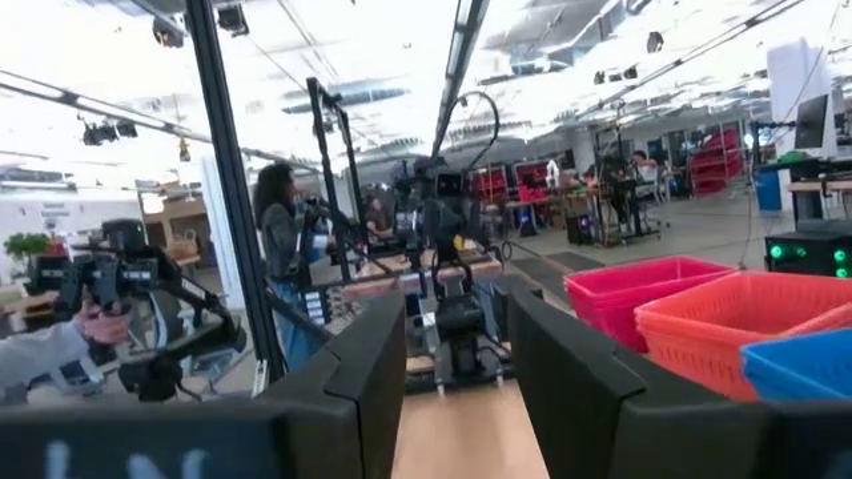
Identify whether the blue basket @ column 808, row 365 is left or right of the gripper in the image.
right

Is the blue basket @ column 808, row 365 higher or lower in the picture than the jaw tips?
lower

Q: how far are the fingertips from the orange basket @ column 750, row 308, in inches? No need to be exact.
approximately 17 inches

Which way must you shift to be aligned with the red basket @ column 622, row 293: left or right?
right

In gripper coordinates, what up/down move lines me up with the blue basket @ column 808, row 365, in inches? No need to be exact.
4 inches down

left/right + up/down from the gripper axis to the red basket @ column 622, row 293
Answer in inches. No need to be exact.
8 inches right and 6 inches down

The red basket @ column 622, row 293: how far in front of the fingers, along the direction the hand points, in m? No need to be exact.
approximately 0.30 metres

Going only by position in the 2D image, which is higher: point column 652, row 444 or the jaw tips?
the jaw tips

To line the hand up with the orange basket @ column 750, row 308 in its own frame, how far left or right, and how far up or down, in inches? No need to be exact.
12 inches right and 6 inches down

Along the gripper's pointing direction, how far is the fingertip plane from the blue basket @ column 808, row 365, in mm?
approximately 119 millimetres

